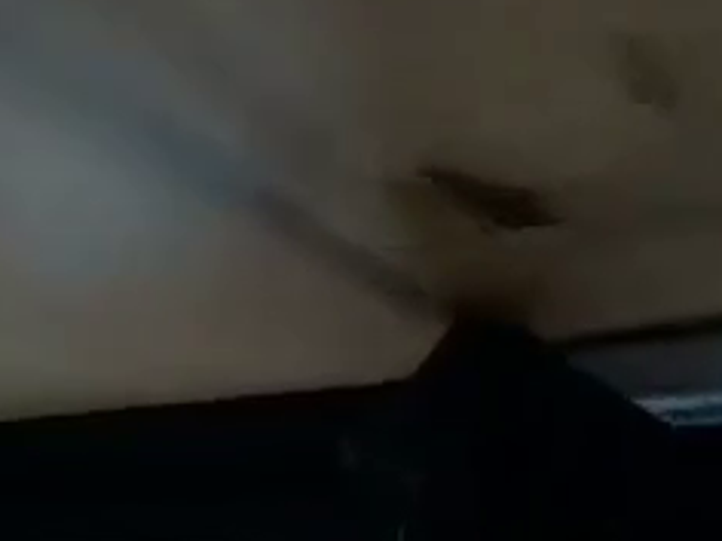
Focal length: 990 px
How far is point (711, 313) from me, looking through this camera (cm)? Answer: 11 cm
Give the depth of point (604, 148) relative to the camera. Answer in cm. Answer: 7 cm
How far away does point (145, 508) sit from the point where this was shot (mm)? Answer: 163 mm
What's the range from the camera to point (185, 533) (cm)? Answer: 16 cm
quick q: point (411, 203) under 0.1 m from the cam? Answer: yep
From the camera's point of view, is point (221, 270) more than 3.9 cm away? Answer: yep
